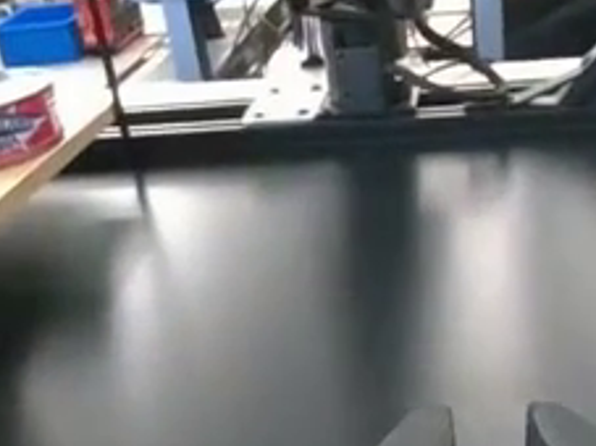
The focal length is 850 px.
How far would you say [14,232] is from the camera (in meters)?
0.517

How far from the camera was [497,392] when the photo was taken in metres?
0.309

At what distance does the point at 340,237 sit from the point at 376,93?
14.6 cm

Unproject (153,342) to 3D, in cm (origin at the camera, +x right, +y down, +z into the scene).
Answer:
(-6.2, 5.3, 38.2)

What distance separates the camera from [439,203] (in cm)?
46.4

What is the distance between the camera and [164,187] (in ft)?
1.792

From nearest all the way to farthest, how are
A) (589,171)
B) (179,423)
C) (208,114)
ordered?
(179,423)
(589,171)
(208,114)

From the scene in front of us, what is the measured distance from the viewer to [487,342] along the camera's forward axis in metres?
0.339

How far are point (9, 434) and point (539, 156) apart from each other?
330 mm

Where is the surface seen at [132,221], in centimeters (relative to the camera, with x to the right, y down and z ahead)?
(-9.1, 0.0, 50.3)

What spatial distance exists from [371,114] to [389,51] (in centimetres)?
4.1

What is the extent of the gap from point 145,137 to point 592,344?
0.357 m

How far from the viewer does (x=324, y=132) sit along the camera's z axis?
564mm

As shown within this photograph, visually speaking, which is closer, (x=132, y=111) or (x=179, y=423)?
(x=179, y=423)

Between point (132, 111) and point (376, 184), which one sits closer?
point (376, 184)

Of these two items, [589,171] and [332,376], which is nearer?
[332,376]

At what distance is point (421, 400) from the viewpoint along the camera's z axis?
0.312 m

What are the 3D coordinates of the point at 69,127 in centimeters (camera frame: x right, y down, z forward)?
(-13.2, -5.5, 53.3)

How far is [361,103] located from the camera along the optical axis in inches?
22.10

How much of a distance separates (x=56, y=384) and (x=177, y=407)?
61 millimetres

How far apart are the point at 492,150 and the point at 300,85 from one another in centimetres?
16.8

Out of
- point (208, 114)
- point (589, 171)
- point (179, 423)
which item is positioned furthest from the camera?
point (208, 114)

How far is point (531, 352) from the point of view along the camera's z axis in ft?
1.069
